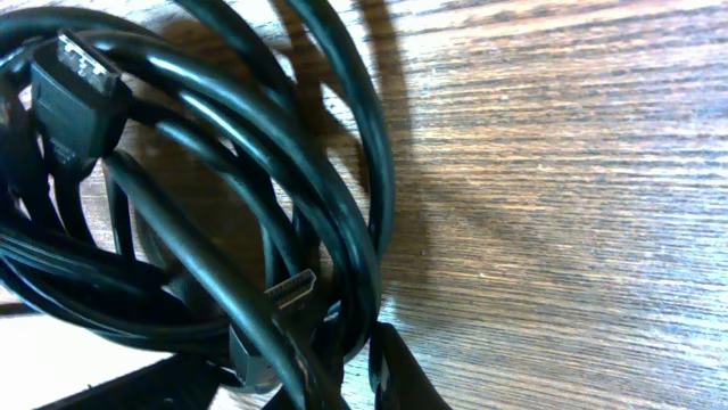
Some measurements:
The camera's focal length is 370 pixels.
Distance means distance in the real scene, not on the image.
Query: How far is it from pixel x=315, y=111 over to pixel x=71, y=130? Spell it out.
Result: Fifty-five millimetres
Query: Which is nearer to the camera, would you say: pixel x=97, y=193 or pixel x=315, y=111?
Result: Pixel x=315, y=111
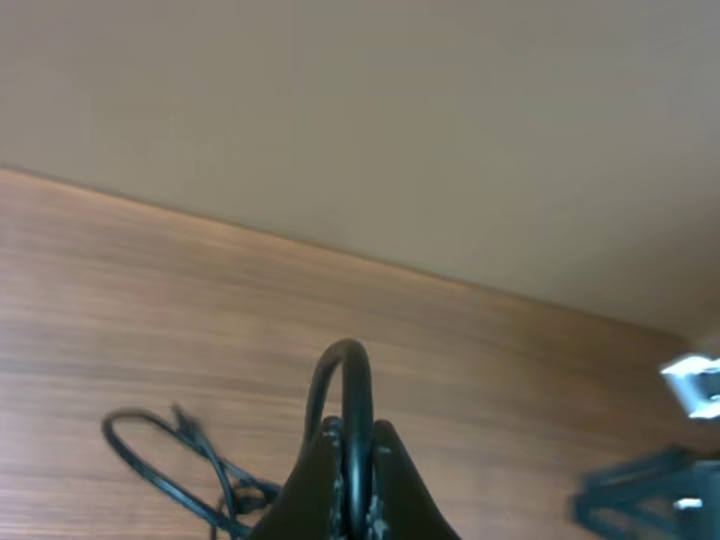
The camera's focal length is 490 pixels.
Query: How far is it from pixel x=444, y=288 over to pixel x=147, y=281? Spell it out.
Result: Four hundred twenty-one millimetres
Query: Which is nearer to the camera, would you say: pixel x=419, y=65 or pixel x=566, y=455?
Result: Pixel x=419, y=65
